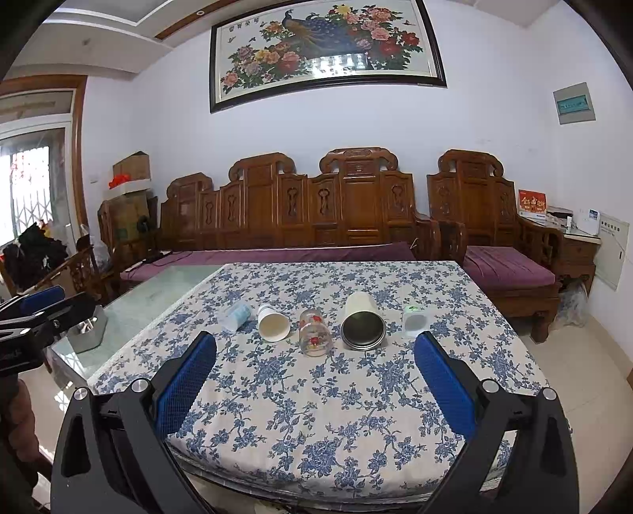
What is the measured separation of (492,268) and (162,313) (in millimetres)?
1380

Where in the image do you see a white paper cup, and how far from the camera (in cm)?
(272,324), 52.0 cm

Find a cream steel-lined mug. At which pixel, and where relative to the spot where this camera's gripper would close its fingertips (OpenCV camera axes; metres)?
(362,321), offset (0.097, 0.077, 0.358)

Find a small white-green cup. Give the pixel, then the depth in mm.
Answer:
[415, 319], 476 mm

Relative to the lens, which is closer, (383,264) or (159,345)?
(159,345)

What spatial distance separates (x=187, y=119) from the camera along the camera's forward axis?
64.50 inches

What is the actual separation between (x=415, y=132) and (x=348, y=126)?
0.464m

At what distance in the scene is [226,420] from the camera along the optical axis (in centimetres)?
31.8

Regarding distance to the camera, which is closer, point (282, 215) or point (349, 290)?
point (349, 290)

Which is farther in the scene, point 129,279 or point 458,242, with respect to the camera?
point 129,279

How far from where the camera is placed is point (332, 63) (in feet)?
4.248

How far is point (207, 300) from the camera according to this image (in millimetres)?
729

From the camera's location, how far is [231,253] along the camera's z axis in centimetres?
165.4

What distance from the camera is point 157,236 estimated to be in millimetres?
1918

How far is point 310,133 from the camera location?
60.10 inches

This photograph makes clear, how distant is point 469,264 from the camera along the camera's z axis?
1009mm

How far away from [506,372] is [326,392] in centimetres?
35.1

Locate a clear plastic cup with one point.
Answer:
[235, 316]

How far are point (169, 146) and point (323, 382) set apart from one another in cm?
231.8

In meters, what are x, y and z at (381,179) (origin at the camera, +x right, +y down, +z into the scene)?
(0.434, -0.568, 1.482)

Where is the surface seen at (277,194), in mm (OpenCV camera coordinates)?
(-267, -509, 1650)
